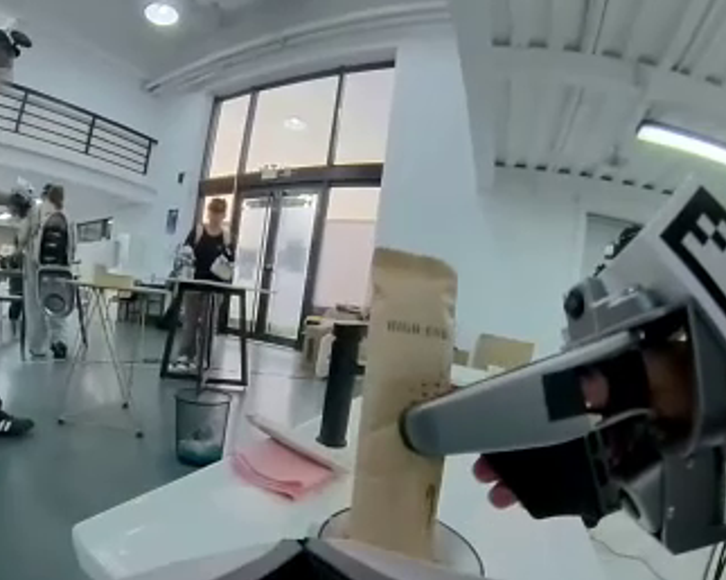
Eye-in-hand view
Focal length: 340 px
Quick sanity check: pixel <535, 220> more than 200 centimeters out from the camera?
yes

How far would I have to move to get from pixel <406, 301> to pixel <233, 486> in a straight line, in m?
about 0.260 meters

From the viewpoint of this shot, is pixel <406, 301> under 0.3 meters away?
yes

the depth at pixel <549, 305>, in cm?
about 360.4 centimeters

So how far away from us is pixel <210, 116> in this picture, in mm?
about 5742 millimeters

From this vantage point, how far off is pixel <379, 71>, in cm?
about 493.0 centimeters

